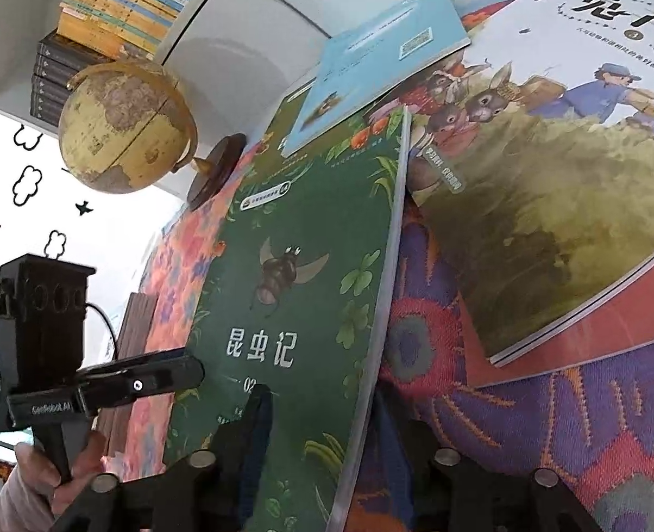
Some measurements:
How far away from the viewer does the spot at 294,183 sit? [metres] about 0.221m
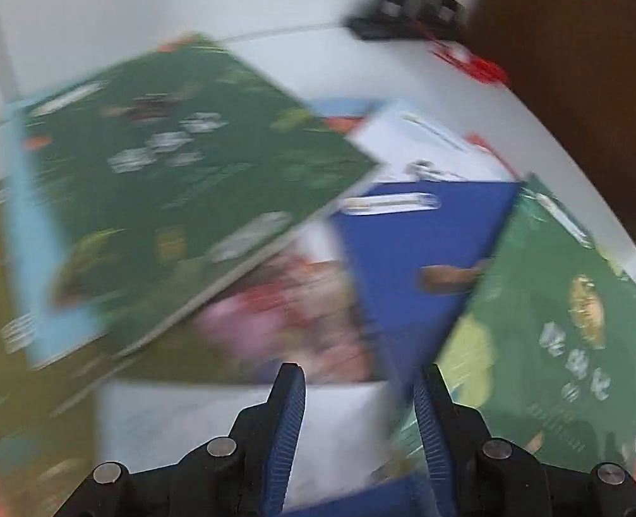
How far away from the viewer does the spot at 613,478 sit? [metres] about 0.053m
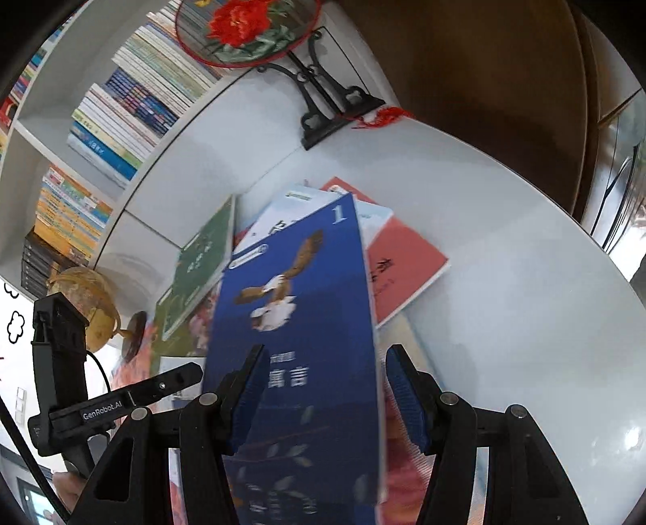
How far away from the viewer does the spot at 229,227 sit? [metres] about 0.327m
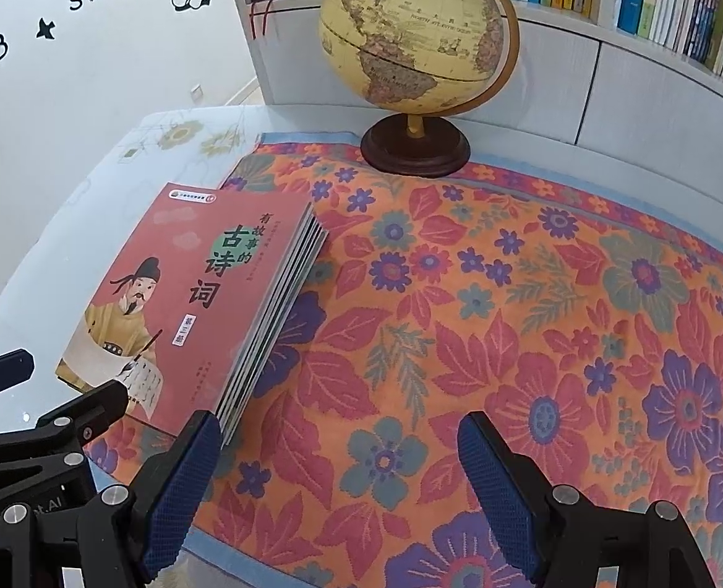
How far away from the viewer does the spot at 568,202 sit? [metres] about 0.398m
